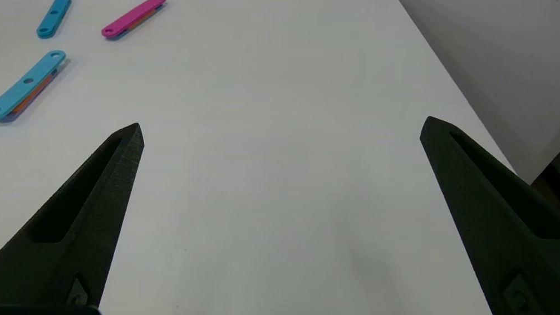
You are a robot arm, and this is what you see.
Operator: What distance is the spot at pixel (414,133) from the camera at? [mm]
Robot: 347
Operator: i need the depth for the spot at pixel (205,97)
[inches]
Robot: 14.2
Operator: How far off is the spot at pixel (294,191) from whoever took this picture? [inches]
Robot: 11.3
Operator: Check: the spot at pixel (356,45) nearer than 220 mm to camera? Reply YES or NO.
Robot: NO
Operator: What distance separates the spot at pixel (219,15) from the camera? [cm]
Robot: 49.4
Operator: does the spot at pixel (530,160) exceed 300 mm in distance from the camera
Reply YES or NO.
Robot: YES
